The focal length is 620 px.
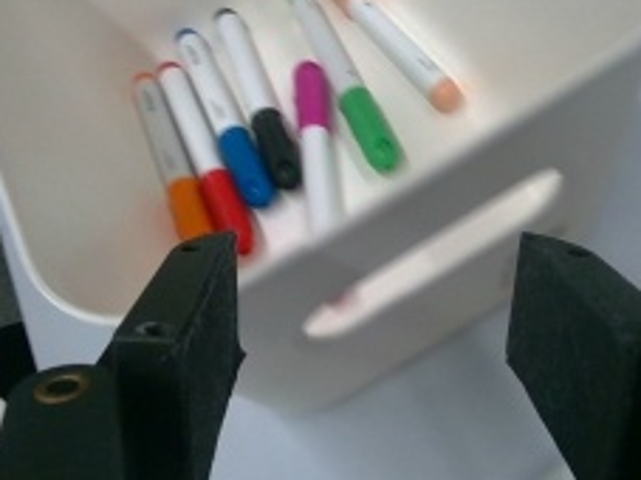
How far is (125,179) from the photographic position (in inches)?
10.77

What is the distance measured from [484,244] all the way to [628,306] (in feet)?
0.354

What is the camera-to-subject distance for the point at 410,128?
30.5 centimetres

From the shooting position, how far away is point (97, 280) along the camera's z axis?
16.3cm

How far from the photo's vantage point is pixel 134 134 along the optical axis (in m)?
0.326

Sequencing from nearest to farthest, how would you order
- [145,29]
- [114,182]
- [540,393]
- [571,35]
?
[540,393] → [571,35] → [114,182] → [145,29]

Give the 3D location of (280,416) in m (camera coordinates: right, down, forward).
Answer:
(-0.017, 0.076, 0.264)

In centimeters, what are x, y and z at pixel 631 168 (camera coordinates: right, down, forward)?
(14.0, -3.3, 27.6)

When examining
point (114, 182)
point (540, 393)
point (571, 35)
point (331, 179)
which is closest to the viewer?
point (540, 393)

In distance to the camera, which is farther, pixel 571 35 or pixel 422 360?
pixel 422 360

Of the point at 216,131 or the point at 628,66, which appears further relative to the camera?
the point at 216,131

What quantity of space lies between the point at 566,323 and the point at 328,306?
0.269 ft

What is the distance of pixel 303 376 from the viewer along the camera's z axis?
20.6 cm

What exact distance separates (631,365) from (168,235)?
236 millimetres

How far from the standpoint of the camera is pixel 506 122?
0.130 metres

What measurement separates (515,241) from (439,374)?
0.274 ft

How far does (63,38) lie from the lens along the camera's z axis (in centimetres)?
29.7

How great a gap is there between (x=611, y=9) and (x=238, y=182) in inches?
6.92

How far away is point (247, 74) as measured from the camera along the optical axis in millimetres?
327

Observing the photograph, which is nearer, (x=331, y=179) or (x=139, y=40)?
(x=331, y=179)

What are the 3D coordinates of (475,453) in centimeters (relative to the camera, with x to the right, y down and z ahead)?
(6.1, 8.3, 24.1)

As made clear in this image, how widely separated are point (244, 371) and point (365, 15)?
0.220 meters

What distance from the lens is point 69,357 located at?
30.0 cm
